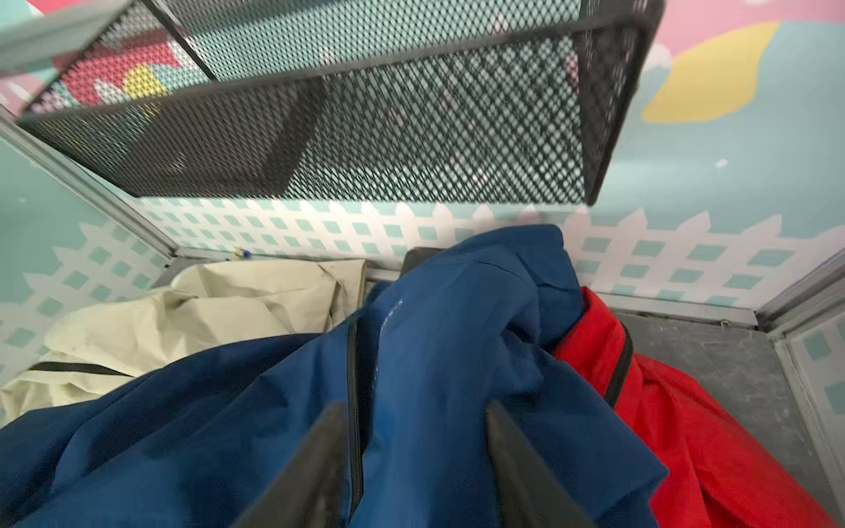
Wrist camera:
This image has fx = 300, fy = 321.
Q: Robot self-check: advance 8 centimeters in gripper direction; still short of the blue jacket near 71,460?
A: No
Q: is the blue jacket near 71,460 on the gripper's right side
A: No
